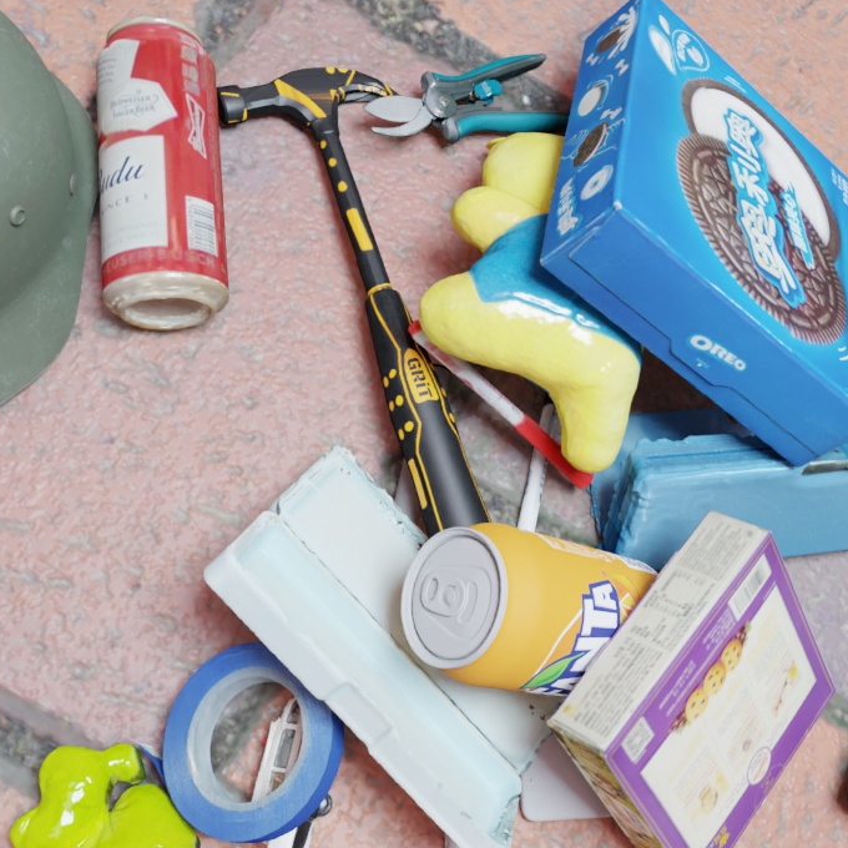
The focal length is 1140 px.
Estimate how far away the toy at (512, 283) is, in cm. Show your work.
Opposite edges: (492, 140), (610, 465)
Actual size ≈ 19.9 cm
Size in the image = √((610 - 492)² + (465 - 140)²) = 346 px
Depth = focal length × actual size / size in the image = 1140 × 19.9 / 346 = 65.6 cm
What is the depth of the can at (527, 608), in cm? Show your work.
Opposite edges: (403, 582), (615, 635)
Actual size ≈ 11.2 cm
Size in the image = √((615 - 403)² + (635 - 582)²) = 219 px
Depth = focal length × actual size / size in the image = 1140 × 11.2 / 219 = 58.3 cm
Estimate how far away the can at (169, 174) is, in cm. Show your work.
Opposite edges: (156, 18), (166, 330)
Actual size ≈ 17.6 cm
Size in the image = √((166 - 156)² + (330 - 18)²) = 312 px
Depth = focal length × actual size / size in the image = 1140 × 17.6 / 312 = 64.3 cm
